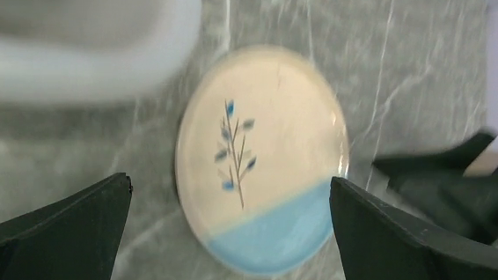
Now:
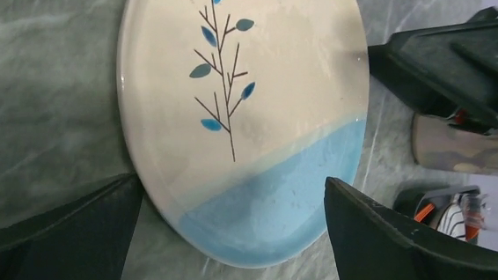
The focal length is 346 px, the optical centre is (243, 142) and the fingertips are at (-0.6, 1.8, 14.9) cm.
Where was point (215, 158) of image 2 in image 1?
[230, 205]
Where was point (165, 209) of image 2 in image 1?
[200, 236]
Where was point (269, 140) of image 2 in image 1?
[267, 193]
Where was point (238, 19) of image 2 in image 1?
[244, 120]
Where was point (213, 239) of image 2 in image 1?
[232, 255]
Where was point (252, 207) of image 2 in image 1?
[257, 235]
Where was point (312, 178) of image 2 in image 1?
[300, 218]
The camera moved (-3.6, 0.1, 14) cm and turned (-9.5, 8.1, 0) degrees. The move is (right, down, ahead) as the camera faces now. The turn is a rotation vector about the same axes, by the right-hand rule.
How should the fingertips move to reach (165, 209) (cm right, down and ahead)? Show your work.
Same point in image 1: (200, 236)
Lens distortion: small
With the camera's turn undone = (200, 236) rotated by (9.5, -8.1, 0) degrees = (151, 178)
Parallax in y = 178 − 209 = -31 px
Pixels from centre = 178 − 142 = 36 px
Depth = (focal length × move down − pixels from centre × move ahead) ÷ parallax = (346 × 0.1 − 36 × 14) ÷ (-31) = (34.6 − 504) ÷ (-31) = -469.4 ÷ (-31) = 15.1 cm
Right of the camera = (x − centre x) × depth ÷ focal length = (165 − 243) × 15.1 ÷ 346 = -3.4 cm
Down from the camera = (y − centre y) × depth ÷ focal length = (209 − 142) × 15.1 ÷ 346 = 2.9 cm
From the fingertips = (right, down, depth) − fingertips = (-3.4, 2.9, 15.1) − (-0.6, 1.8, 14.9) = (-2.8, 1.1, 0.2) cm
Would the fingertips close on that exact spot? maybe
